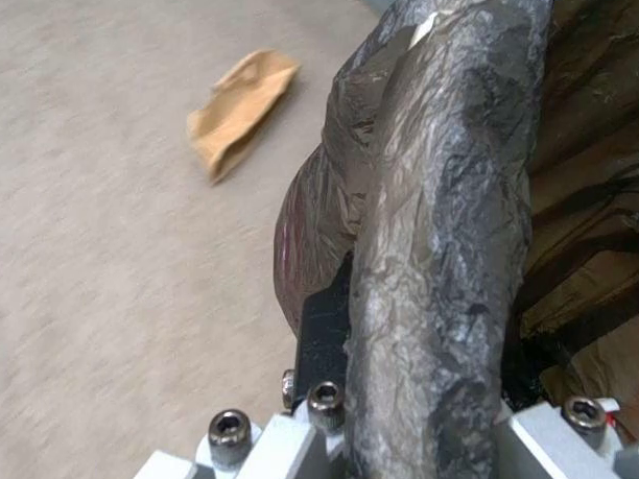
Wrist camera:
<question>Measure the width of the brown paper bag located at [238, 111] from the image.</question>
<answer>8.0 cm.</answer>
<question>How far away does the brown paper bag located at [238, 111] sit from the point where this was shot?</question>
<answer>72.3 cm.</answer>
